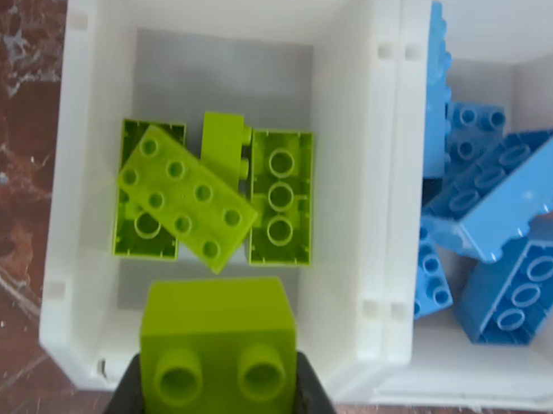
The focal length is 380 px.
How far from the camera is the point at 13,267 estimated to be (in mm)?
192

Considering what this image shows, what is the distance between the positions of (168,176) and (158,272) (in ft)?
0.211

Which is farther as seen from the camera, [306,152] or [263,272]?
[263,272]

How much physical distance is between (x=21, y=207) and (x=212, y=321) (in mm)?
170

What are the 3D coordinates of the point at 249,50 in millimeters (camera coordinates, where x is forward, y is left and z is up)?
(205, 16, 83)

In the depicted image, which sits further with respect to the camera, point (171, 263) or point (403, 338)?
point (171, 263)

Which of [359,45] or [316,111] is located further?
[316,111]

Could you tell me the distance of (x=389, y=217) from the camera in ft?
0.479

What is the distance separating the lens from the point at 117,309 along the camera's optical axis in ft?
0.659

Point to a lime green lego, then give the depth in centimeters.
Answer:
[215, 316], 8.0 centimeters

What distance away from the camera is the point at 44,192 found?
0.628 feet

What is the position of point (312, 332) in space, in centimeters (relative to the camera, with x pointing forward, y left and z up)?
(19.5, -1.5, -5.6)

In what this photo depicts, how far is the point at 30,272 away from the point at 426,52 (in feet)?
0.701

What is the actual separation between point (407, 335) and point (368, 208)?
0.045 metres

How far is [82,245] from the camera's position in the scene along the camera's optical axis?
131 millimetres

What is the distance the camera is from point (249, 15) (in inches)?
6.82

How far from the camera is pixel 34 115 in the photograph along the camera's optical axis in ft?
0.612

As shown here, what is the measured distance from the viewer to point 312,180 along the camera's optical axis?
0.197 metres
